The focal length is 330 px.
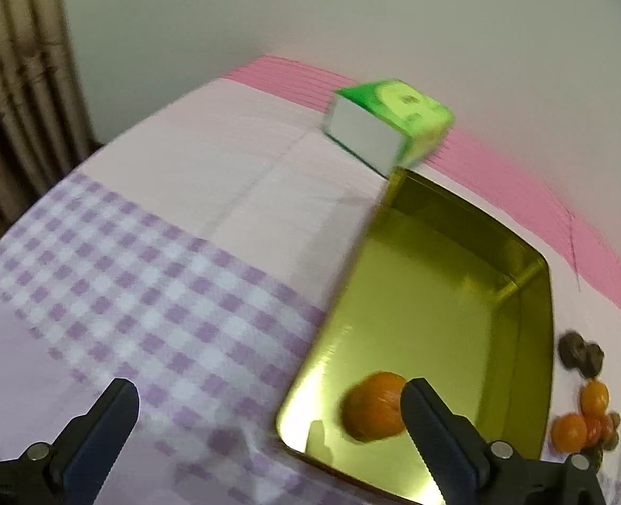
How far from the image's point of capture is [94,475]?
57 mm

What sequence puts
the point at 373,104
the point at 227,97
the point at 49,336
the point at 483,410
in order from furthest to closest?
the point at 227,97 → the point at 373,104 → the point at 483,410 → the point at 49,336

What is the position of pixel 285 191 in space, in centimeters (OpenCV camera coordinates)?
(-2.1, -5.5, 29.0)

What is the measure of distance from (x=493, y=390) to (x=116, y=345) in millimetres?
284

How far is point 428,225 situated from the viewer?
0.297 meters

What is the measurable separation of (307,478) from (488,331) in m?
0.192

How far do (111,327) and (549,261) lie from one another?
18.34 inches

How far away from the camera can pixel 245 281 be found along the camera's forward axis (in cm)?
22.6

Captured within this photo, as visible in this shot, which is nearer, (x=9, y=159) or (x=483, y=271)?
(x=483, y=271)

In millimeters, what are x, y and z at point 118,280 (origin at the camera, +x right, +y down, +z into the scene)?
(-139, 18, 207)

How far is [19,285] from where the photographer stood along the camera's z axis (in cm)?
18.2

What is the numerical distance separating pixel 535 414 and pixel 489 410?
4.0cm

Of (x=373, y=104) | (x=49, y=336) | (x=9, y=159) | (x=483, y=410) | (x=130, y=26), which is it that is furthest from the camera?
(x=9, y=159)

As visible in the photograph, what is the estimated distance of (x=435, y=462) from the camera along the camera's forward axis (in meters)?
0.074

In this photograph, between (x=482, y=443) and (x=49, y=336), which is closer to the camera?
(x=482, y=443)

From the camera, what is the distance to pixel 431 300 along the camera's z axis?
253 millimetres

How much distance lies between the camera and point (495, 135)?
432mm

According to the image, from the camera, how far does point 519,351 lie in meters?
0.244

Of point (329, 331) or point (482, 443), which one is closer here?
point (482, 443)

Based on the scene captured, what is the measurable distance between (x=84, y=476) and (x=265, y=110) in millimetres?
395

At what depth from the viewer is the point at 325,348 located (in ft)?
0.688

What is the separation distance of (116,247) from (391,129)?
0.269 metres

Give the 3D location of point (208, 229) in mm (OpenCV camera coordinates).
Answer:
(-80, -19, 249)
